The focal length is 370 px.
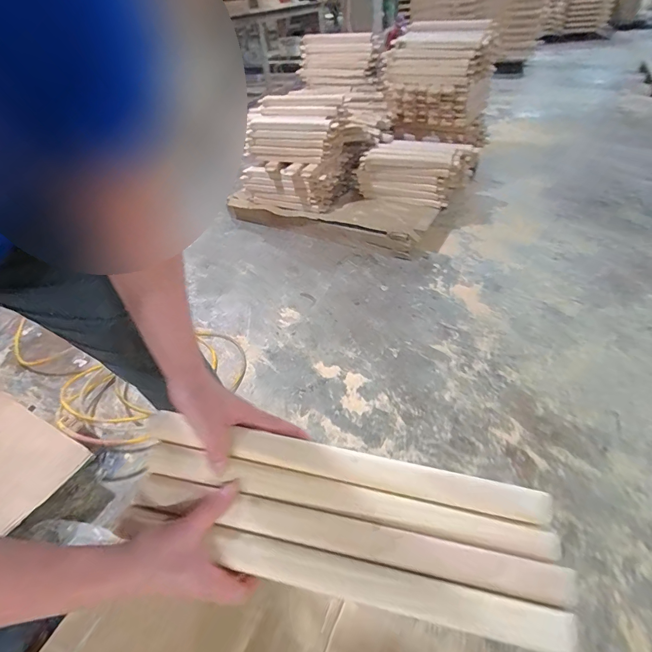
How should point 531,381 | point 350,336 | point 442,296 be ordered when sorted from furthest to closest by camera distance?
point 442,296 → point 350,336 → point 531,381

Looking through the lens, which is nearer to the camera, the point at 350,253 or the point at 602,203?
the point at 350,253

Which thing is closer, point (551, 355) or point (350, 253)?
point (551, 355)

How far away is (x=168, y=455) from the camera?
0.385 metres

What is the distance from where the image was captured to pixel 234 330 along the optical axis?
1.301 m

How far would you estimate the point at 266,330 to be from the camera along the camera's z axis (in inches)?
50.45

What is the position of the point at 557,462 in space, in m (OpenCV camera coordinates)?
(0.533, 0.315, 0.859)

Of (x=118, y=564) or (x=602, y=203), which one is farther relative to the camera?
(x=602, y=203)

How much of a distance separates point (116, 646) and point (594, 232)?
1926 mm

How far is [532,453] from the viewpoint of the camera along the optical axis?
34.66 inches

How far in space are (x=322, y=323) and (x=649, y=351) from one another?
966mm

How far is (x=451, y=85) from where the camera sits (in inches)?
61.07

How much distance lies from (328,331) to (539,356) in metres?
0.640

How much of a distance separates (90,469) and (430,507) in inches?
36.08

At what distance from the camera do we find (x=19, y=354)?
1.290 m

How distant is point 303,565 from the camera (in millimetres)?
338

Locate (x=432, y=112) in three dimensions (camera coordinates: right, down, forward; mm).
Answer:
(464, -933, 1627)

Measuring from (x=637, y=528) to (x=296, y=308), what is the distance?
1055 millimetres

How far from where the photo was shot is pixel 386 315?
1301mm

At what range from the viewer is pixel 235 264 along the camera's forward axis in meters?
1.600

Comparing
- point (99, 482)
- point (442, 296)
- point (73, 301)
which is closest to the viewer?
point (73, 301)

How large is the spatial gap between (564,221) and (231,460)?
1.842 metres

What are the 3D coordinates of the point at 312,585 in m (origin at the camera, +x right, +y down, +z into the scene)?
(-0.012, 0.232, 0.333)
